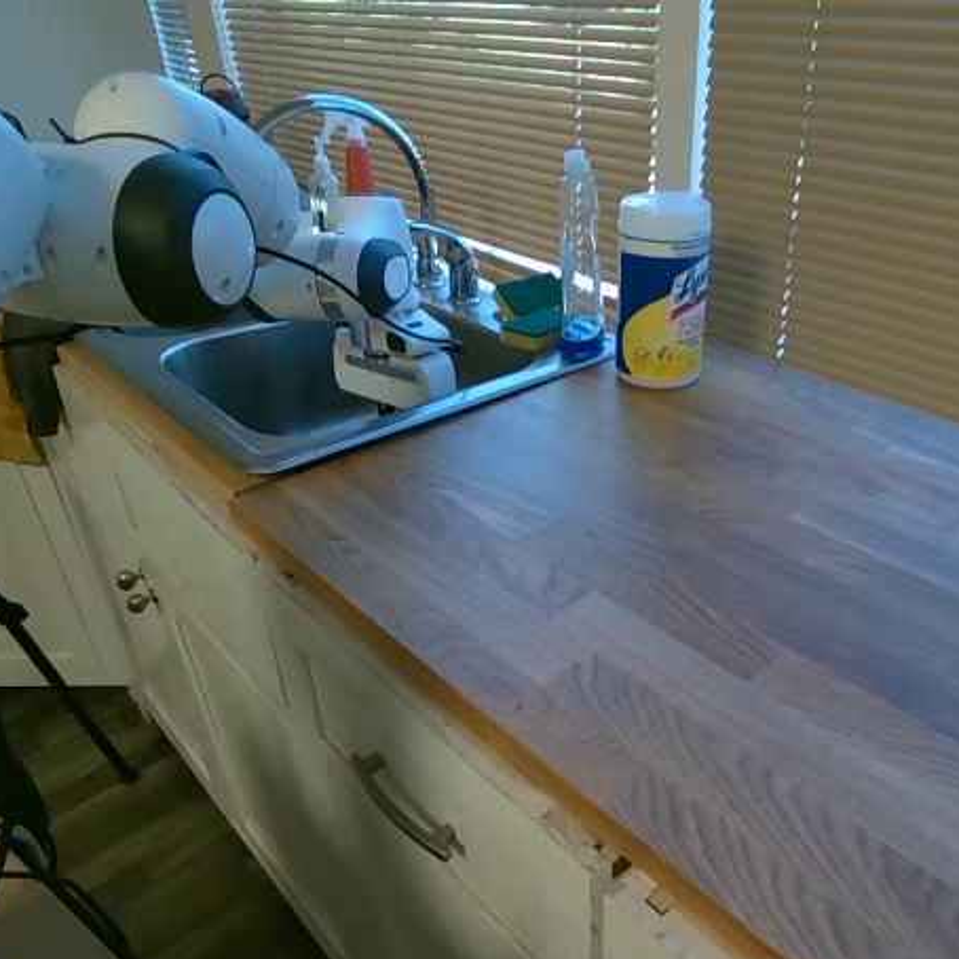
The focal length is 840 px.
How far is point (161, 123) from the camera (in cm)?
55.2
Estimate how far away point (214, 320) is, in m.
0.530
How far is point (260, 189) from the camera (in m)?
0.632
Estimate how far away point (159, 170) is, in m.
0.488
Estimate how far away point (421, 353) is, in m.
0.975
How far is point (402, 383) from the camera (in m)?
1.024
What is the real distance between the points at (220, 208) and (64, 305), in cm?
11.4
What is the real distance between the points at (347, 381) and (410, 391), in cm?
13.3
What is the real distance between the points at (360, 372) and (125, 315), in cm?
56.1
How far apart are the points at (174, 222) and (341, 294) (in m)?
0.403
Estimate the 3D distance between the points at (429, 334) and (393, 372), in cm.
7.9
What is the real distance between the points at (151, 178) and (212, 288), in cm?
6.7
